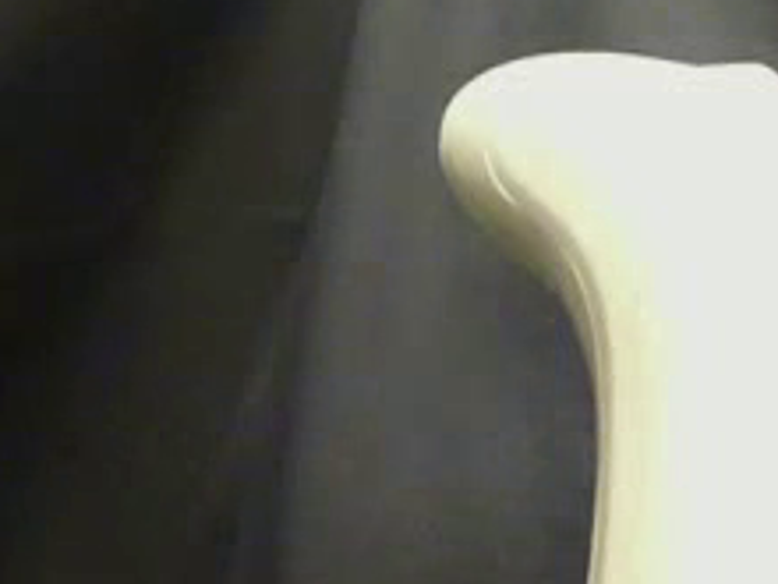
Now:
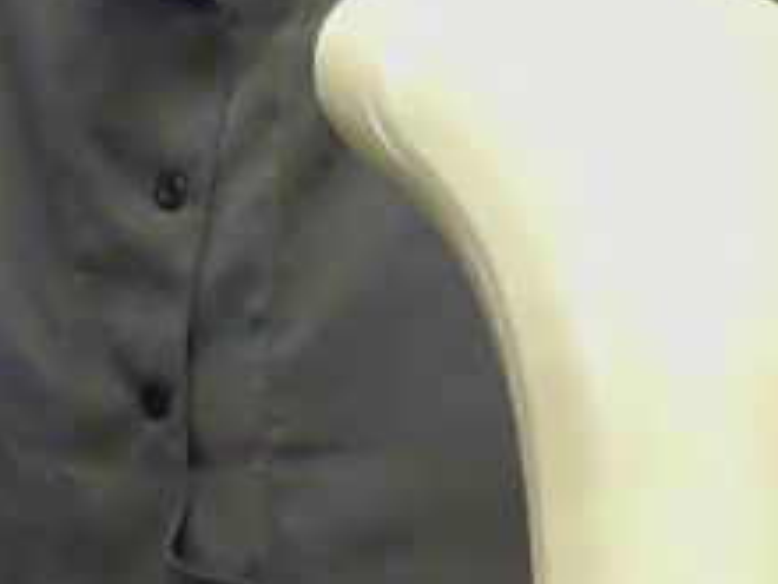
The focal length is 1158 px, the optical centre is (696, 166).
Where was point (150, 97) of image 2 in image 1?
out of view
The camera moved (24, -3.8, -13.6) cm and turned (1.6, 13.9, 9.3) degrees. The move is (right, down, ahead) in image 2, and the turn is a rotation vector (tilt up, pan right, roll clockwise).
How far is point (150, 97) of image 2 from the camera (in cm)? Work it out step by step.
In image 1: out of view, so can't triangulate
Estimated depth ≈ 46.6 cm
